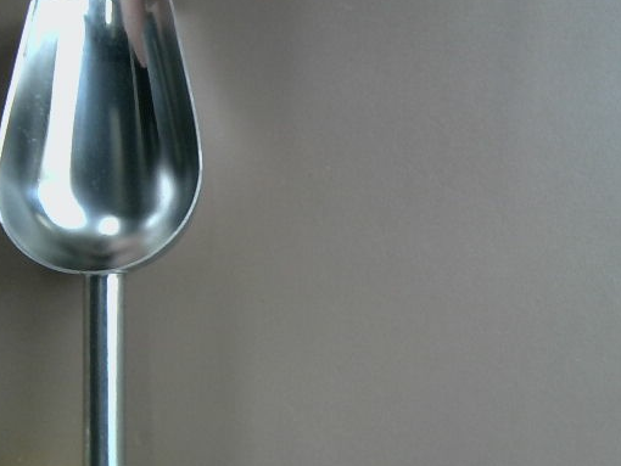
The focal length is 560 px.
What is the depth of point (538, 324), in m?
0.30
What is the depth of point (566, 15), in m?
0.29
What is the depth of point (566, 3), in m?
0.29
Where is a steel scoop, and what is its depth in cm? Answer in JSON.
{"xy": [95, 181], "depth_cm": 27.6}
